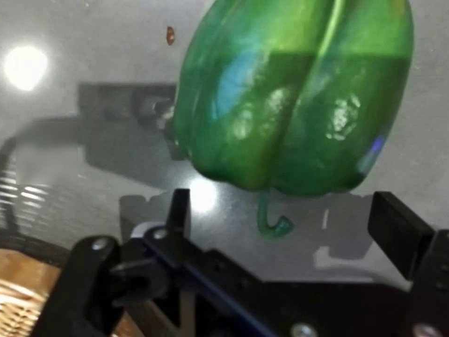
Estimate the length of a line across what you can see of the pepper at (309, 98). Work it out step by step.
True size ≈ 8.1 cm
Endpoints: (176, 98), (401, 98)
Size in pixels = 401 - 176 = 225 px
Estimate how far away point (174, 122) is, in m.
0.138
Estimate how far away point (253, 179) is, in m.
0.116
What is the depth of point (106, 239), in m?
0.110
